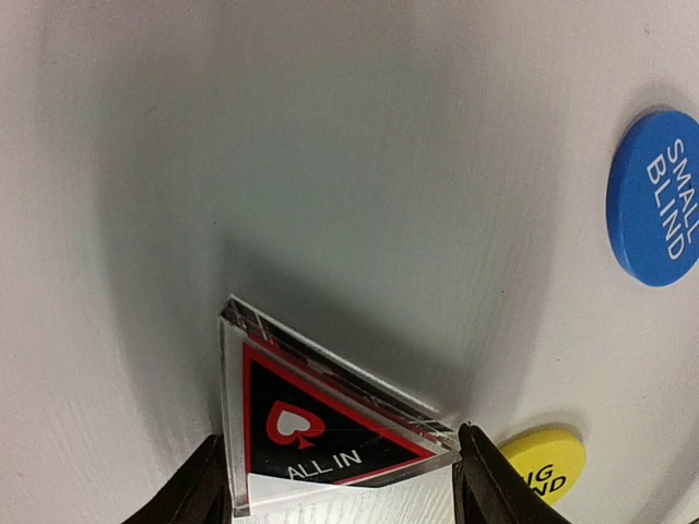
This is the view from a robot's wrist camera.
> Estimate depth: the spot at pixel (149,394). Answer in a sentence.
From the lens, the spot at pixel (149,394) is about 87mm away.
> Compute the depth of the spot at pixel (74,240) in camera coordinates. Answer in a sentence.
The scene depth at the spot at pixel (74,240) is 73mm.
> Please determine how far apart the spot at pixel (424,219) and the spot at pixel (300,133) are. Answer in a sentence.
The spot at pixel (424,219) and the spot at pixel (300,133) are 31mm apart.
> How far from the camera would you say the spot at pixel (81,393) is? Answer in a sentence.
The z-distance from the camera to the spot at pixel (81,393) is 86mm.
